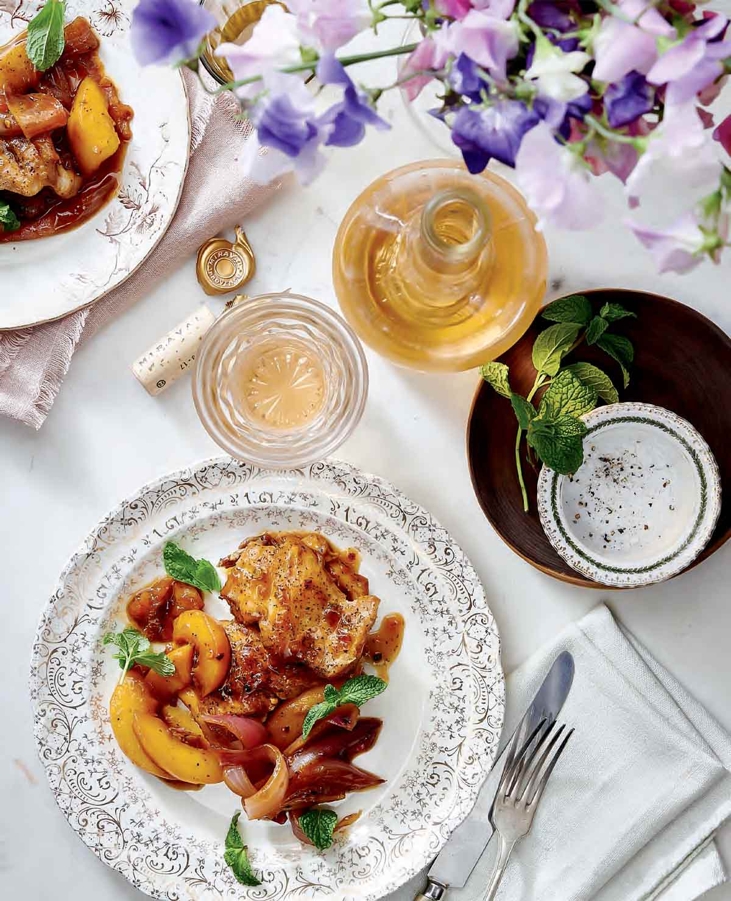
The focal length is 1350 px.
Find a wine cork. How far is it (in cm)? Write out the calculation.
Position in the image: (173, 352)
Edge pixels: (144, 385), (210, 311)
Size in the image = sqrt((210 - 144)^2 + (385 - 311)^2) = 99 px
Actual size ≈ 5.0 cm
Depth = focal length * actual size / size in the image = 1350 * 5.0 / 99 = 68.2 cm
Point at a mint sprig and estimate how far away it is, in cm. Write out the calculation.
Position in the image: (565, 382)
Edge pixels: (522, 504), (589, 301)
Size in the image = sqrt((589 - 522)^2 + (504 - 301)^2) = 214 px
Actual size ≈ 10.2 cm
Depth = focal length * actual size / size in the image = 1350 * 10.2 / 214 = 64.3 cm
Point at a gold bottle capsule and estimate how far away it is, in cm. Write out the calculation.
Position in the image: (225, 264)
Edge pixels: (201, 287), (248, 241)
Size in the image = sqrt((248 - 201)^2 + (287 - 241)^2) = 66 px
Actual size ≈ 3.3 cm
Depth = focal length * actual size / size in the image = 1350 * 3.3 / 66 = 67.5 cm
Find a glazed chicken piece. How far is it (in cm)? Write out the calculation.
Position in the image: (300, 601)
Edge pixels: (232, 556), (362, 646)
Size in the image = sqrt((362 - 232)^2 + (646 - 556)^2) = 158 px
Actual size ≈ 7.7 cm
Depth = focal length * actual size / size in the image = 1350 * 7.7 / 158 = 65.8 cm
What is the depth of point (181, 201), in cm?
67.6
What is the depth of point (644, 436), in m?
0.66
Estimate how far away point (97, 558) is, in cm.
68.1
